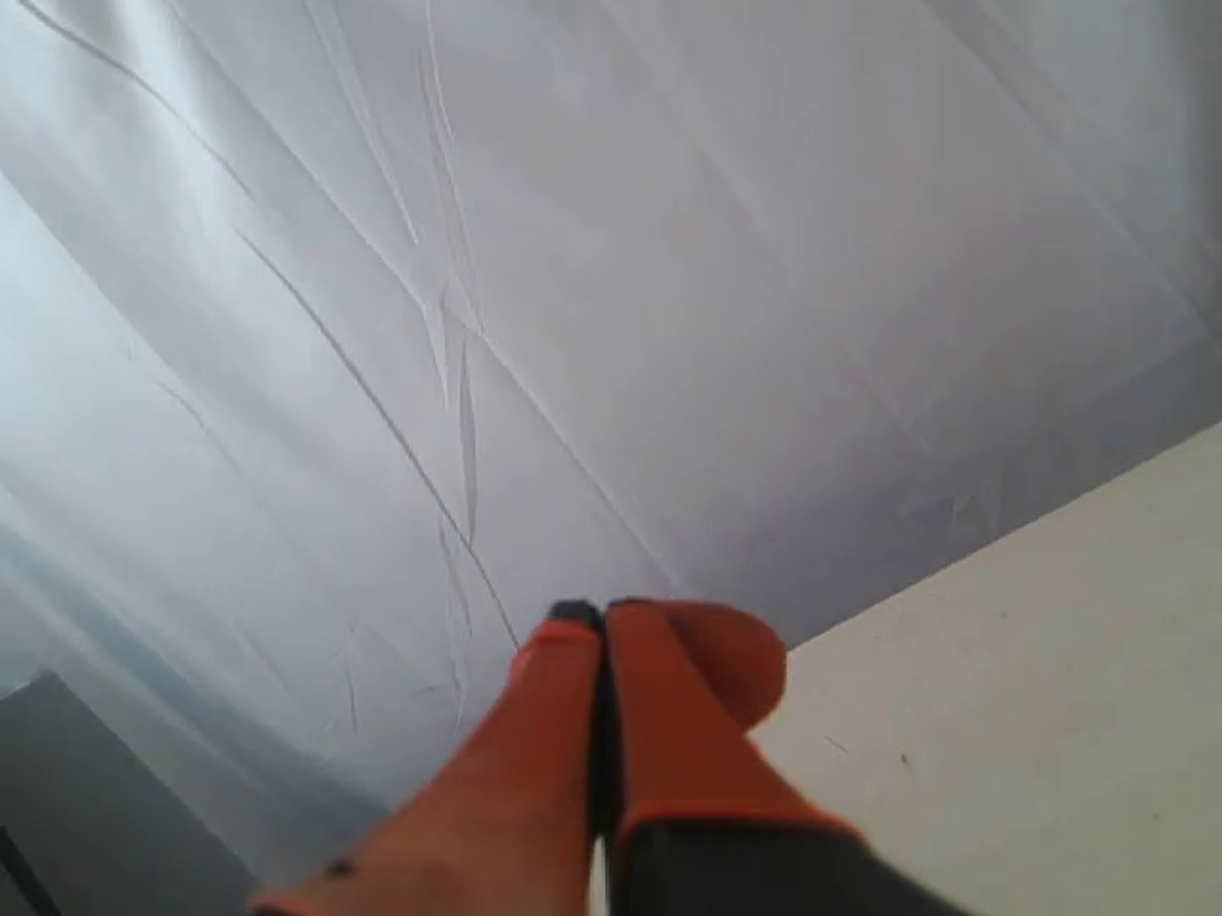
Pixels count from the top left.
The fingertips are 0.269 m off the table.
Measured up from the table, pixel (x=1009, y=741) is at 0.000 m.
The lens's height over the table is 0.308 m.
